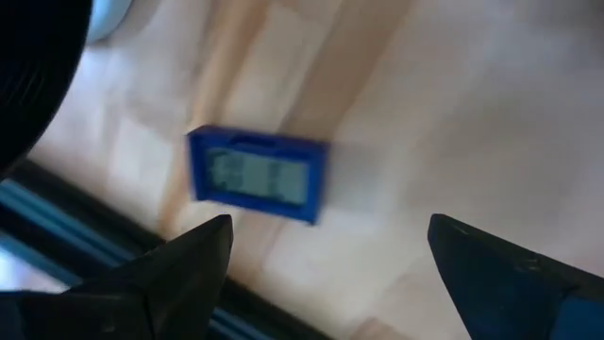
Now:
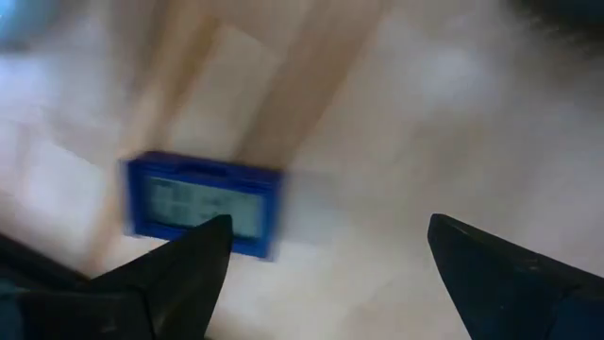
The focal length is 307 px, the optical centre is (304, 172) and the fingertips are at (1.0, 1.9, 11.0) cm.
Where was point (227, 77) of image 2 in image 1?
[275, 55]
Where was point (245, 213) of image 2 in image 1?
[292, 181]
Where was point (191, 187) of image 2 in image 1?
[245, 158]
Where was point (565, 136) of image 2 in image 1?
out of view
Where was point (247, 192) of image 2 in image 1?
[294, 162]
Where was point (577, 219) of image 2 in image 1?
out of view
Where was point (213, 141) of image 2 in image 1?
[262, 115]
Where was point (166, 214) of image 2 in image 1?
[223, 183]
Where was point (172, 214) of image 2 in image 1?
[228, 182]
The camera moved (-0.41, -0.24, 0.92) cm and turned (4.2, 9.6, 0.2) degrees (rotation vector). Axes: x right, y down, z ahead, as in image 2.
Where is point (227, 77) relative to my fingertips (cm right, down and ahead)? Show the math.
Same point in image 1: (275, 55)
Lens distortion: small
Corrected for the turn = (275, 55) rotated by (-4.2, -9.6, -0.2) degrees = (223, 77)
Disparity in x = 223 − 227 = -4 px, too small to triangulate
Depth ≈ 11.3 cm
Right of the camera = (x − centre x) × depth / focal length = (227 − 304) × 11.3 / 307 = -2.8 cm
Down from the camera = (y − centre y) × depth / focal length = (77 − 172) × 11.3 / 307 = -3.5 cm
From the fingertips = (right, down, depth) − fingertips = (-2.8, -3.5, 11.3) − (1.0, 1.9, 11.0) = (-3.8, -5.4, 0.3) cm
Would the fingertips close on that exact spot? no
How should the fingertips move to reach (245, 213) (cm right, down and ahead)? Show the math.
Same point in image 1: (292, 181)
Lens distortion: small
Corrected for the turn = (292, 181) rotated by (-4.2, -9.6, -0.2) degrees = (240, 204)
Disparity in y = 204 − 213 = -9 px, too small to triangulate
Depth ≈ 12.0 cm
Right of the camera = (x − centre x) × depth / focal length = (245 − 304) × 12.0 / 307 = -2.3 cm
Down from the camera = (y − centre y) × depth / focal length = (213 − 172) × 12.0 / 307 = 1.6 cm
From the fingertips = (right, down, depth) − fingertips = (-2.3, 1.6, 12.0) − (1.0, 1.9, 11.0) = (-3.3, -0.3, 1.0) cm
Would the fingertips close on that exact spot? maybe
